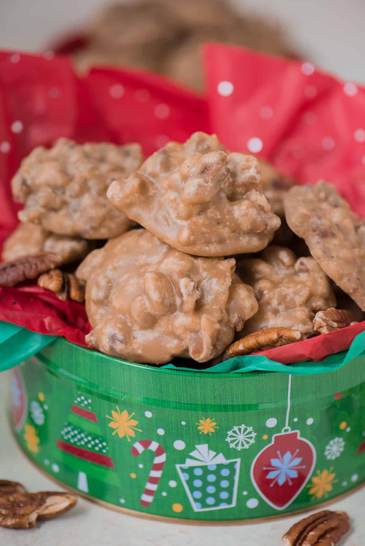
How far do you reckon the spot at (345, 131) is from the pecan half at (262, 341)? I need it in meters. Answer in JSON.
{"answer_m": 0.182}
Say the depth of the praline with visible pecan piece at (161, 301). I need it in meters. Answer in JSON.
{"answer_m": 0.330}
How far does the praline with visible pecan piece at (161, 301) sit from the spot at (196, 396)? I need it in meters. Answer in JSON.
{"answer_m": 0.038}
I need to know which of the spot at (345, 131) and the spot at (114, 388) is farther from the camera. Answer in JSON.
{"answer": "spot at (345, 131)"}
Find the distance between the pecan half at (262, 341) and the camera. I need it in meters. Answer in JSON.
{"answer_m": 0.333}
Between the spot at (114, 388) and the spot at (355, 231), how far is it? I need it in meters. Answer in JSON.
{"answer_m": 0.114}
